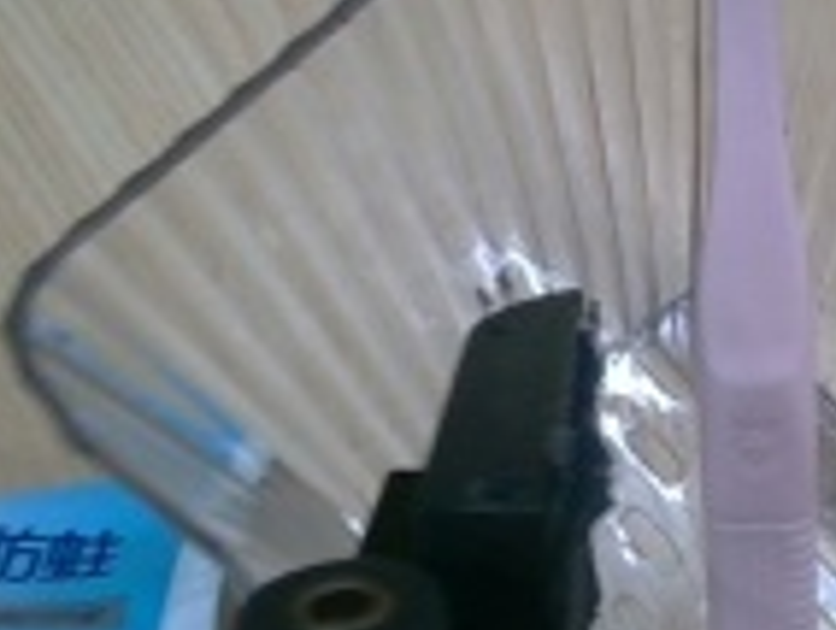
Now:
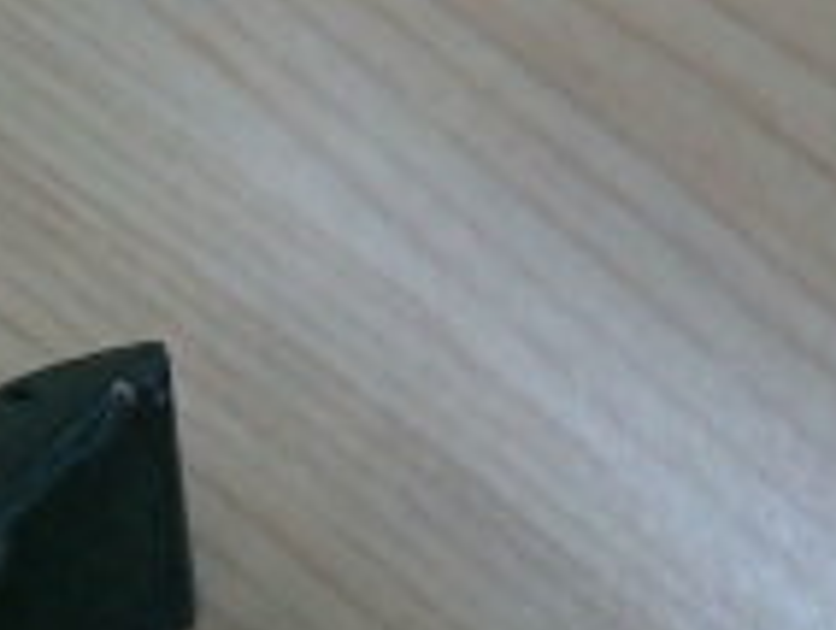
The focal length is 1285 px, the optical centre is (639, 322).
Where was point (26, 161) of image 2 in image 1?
out of view
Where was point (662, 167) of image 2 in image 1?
out of view
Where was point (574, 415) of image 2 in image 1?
out of view
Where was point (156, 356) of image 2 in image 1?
on the gripper
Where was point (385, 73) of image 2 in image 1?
out of view
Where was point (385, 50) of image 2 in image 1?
out of view
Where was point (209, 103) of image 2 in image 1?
out of view
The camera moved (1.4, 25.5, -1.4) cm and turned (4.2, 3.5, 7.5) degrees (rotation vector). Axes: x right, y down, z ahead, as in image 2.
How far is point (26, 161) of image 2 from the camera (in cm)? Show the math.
In image 1: out of view, so can't triangulate
Depth ≈ 12.5 cm
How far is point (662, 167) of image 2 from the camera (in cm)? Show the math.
In image 1: out of view, so can't triangulate
Depth ≈ 12.3 cm
